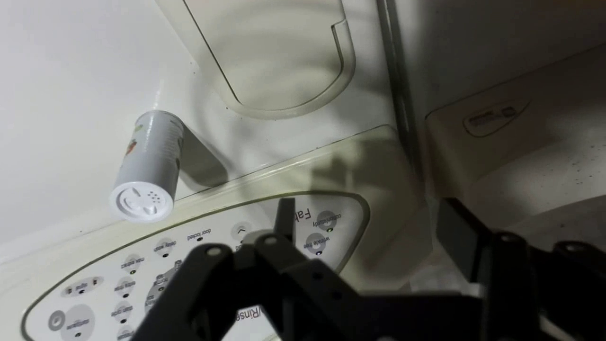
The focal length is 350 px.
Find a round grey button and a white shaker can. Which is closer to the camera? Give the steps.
Round grey button: pixel (57, 316), depth ≈ 33.0 cm
White shaker can: pixel (142, 198), depth ≈ 23.5 cm
Depths: 23.5 < 33.0
Closer: white shaker can
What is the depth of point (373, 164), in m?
0.32
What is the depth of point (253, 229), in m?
0.32
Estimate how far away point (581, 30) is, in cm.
30.5
